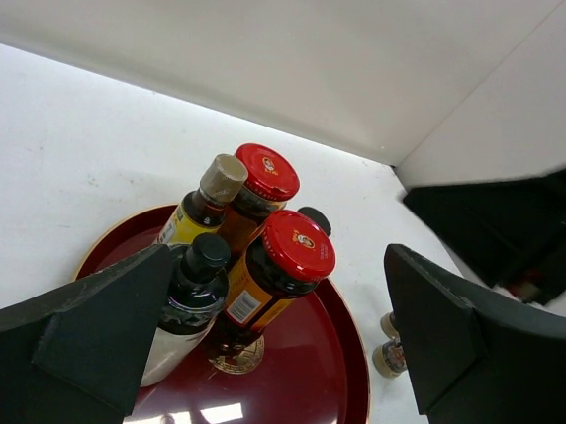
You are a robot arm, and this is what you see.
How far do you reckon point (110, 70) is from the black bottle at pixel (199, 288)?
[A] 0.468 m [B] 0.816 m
A

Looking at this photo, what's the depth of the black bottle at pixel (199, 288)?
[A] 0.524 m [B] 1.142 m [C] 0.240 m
C

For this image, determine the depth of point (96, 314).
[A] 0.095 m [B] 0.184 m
A

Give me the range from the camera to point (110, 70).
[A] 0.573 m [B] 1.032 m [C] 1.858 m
A

